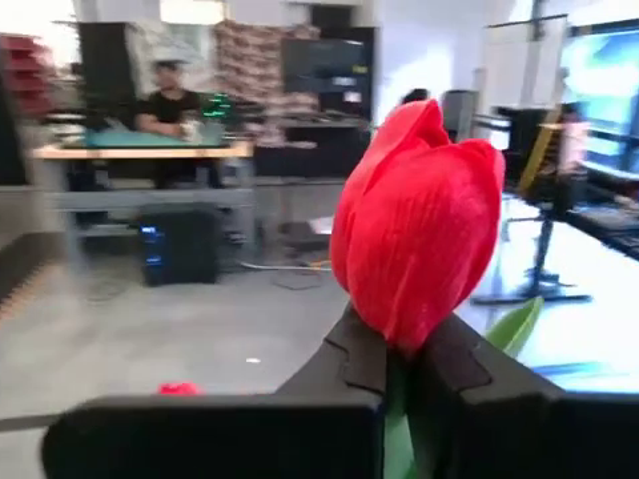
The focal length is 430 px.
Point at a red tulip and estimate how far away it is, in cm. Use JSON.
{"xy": [420, 201], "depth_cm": 8.1}
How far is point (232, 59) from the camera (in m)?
4.080
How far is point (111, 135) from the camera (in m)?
2.723
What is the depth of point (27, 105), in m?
4.236
